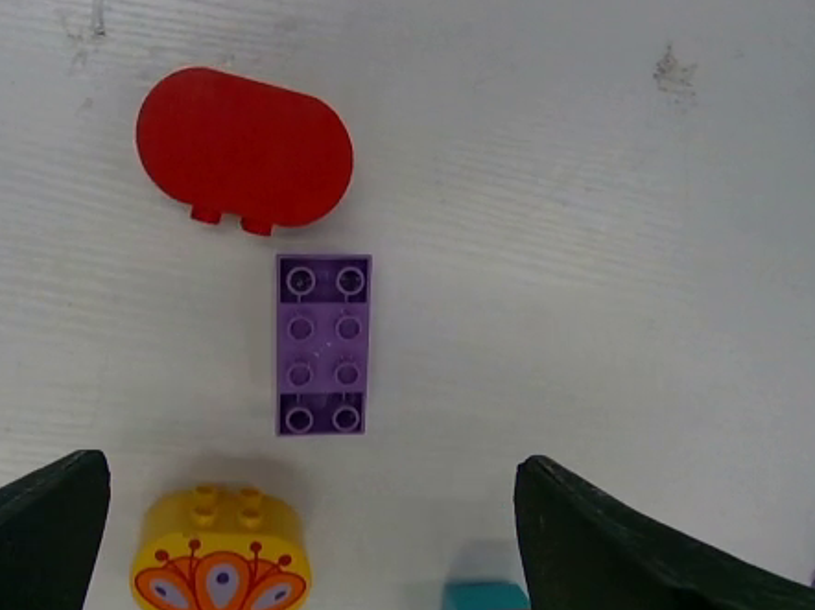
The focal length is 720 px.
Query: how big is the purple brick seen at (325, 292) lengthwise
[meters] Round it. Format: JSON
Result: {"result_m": 0.06}
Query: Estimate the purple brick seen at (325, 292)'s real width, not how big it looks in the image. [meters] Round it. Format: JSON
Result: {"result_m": 0.03}
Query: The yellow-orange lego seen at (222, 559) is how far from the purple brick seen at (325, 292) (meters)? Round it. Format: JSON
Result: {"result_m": 0.10}
